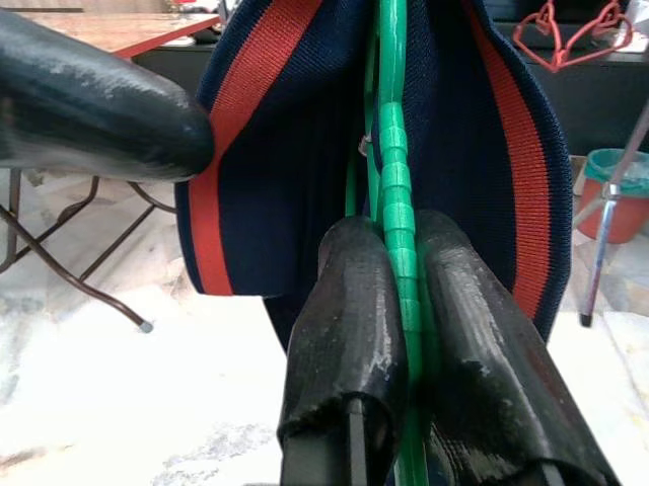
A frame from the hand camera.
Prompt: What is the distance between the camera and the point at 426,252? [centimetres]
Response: 7 centimetres

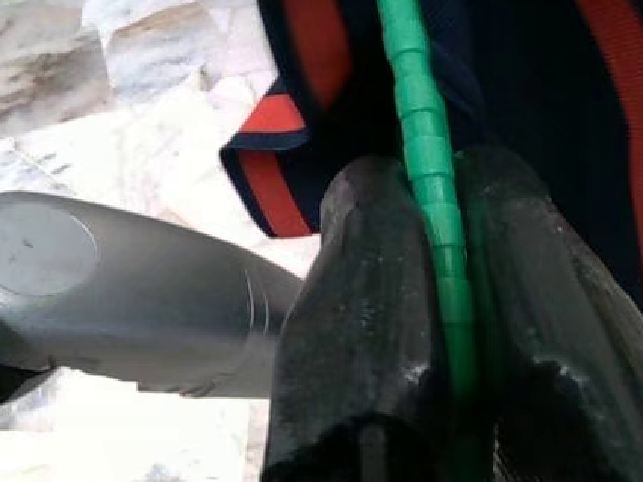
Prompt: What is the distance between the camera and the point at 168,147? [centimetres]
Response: 116 centimetres

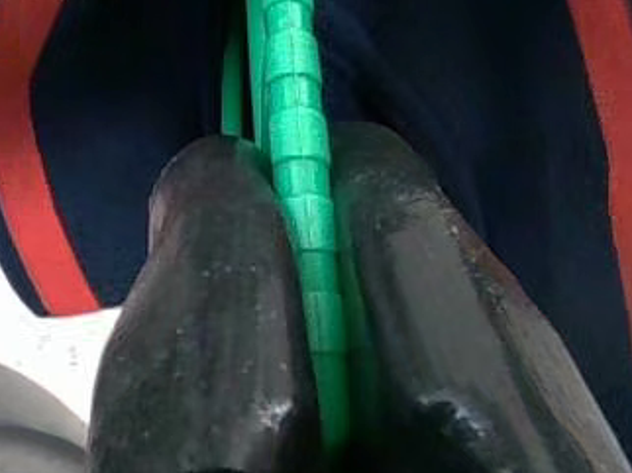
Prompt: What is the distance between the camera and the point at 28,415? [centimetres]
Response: 36 centimetres

